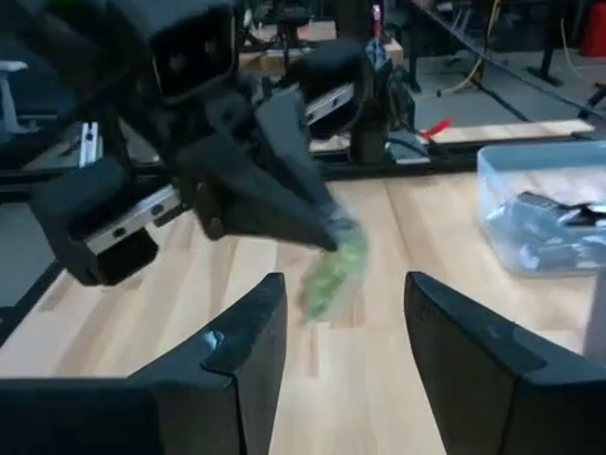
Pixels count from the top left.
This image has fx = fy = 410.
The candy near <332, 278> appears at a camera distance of 180 millimeters.
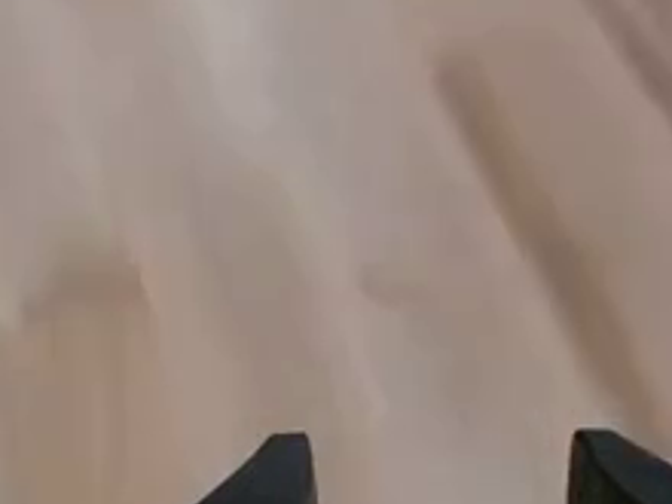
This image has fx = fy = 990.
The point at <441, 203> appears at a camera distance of 238 millimeters.
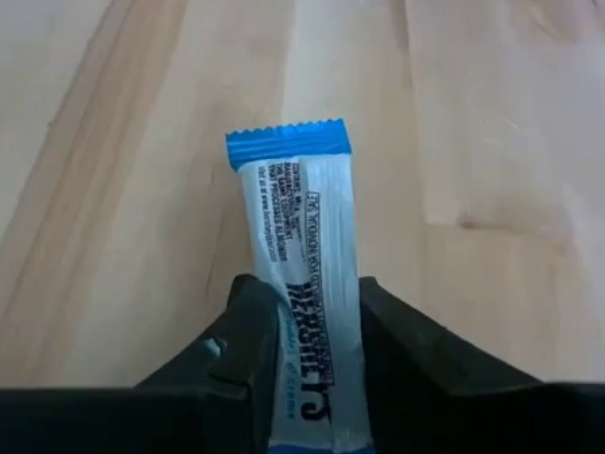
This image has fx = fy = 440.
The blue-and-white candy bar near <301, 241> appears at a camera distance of 92 millimeters.
